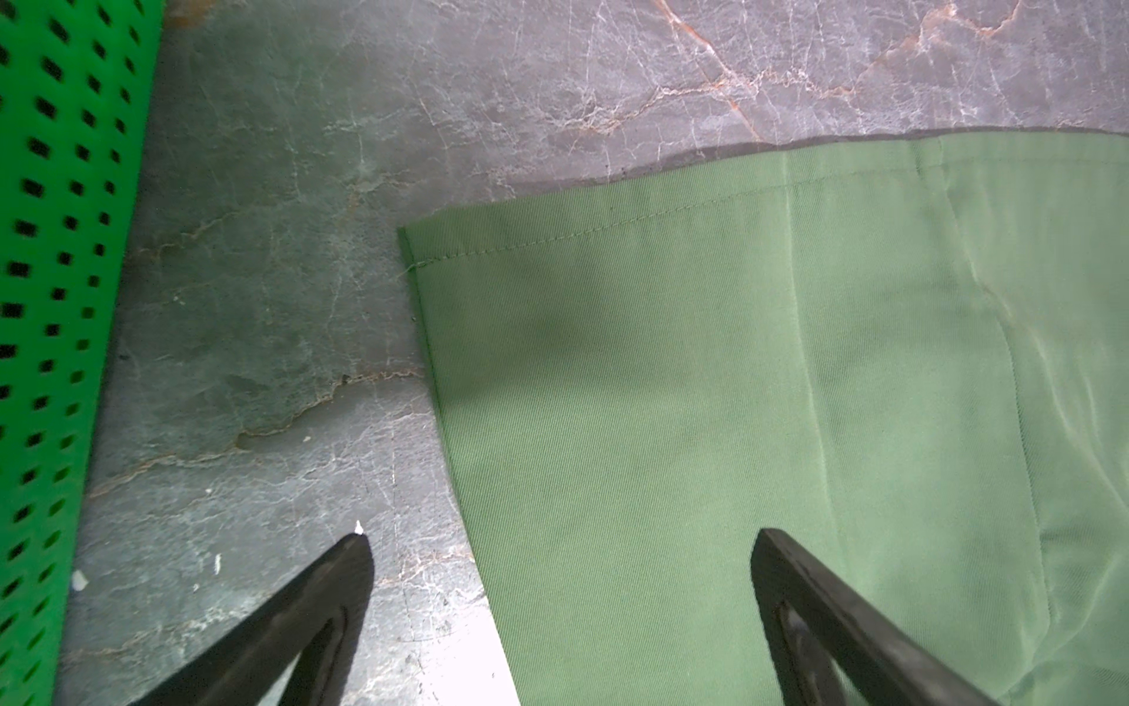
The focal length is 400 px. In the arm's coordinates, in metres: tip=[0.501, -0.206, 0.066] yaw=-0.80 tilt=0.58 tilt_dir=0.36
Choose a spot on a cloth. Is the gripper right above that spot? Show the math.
Cloth: pixel (732, 396)
Where the gripper would land: (530, 497)
Gap right in the picture ≈ 0.081 m
Gap up in the picture ≈ 0.032 m
Picture right, in the arm's axes = (cos(yaw), sin(yaw)) = (cos(-0.80), sin(-0.80)) = (0.697, -0.717)
Picture up, in the arm's axes = (-sin(yaw), cos(yaw)) = (0.717, 0.697)
Move = gap right × picture right + gap up × picture up = 0.081 × (0.697, -0.717) + 0.032 × (0.717, 0.697) = (0.079, -0.036) m
Target = tip + move = (0.501, -0.206) + (0.079, -0.036) = (0.580, -0.242) m
Length of the move = √(0.079² + (-0.036)²) = 0.087 m
Lined up (within 0.02 m)? 0.087 ≥ 0.02, so no
